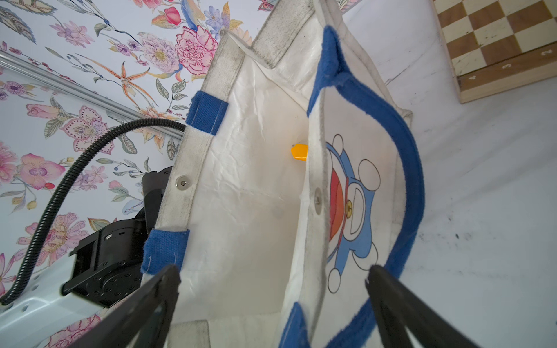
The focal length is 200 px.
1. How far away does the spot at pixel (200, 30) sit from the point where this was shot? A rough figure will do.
roughly 21 in
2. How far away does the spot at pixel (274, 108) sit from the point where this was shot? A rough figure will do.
roughly 11 in
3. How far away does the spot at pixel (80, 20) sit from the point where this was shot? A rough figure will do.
roughly 20 in
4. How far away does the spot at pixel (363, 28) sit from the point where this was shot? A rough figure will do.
roughly 15 in
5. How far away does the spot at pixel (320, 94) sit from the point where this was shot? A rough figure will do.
roughly 4 in
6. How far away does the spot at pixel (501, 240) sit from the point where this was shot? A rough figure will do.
roughly 8 in
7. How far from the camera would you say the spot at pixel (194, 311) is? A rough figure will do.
roughly 8 in
